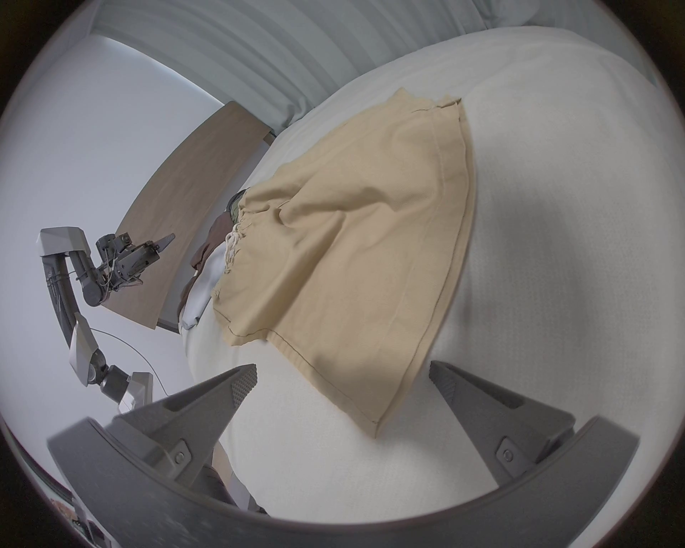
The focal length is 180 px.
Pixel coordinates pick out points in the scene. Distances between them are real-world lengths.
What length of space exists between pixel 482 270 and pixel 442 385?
6.1cm

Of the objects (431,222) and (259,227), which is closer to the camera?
(431,222)

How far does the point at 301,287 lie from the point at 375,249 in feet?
0.266

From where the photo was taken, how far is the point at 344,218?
0.568ft

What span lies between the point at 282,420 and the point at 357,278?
133 millimetres

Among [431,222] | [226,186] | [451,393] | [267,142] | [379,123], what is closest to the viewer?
[451,393]

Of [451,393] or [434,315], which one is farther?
[434,315]

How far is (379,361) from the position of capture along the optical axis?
9.9 cm

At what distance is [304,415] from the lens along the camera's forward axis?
0.115m

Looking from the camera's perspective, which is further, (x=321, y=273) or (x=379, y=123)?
(x=379, y=123)

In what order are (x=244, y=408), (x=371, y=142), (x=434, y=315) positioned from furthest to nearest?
(x=244, y=408), (x=371, y=142), (x=434, y=315)

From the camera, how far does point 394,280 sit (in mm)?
113

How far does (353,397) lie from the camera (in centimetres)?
9.9

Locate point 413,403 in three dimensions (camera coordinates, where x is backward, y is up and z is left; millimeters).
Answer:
(-79, -65, -37)

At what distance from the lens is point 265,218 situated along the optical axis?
25.9cm

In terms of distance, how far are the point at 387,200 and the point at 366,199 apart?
0.022 metres

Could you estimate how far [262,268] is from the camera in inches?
9.51

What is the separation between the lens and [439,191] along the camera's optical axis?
110mm

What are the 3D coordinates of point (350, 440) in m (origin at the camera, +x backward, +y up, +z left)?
(-0.088, -0.099, -0.006)

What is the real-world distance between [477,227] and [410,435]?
4.67 inches

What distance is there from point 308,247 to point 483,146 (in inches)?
6.81

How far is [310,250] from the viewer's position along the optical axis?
0.168m

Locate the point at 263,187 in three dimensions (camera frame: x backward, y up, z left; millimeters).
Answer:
(-282, 149, 131)
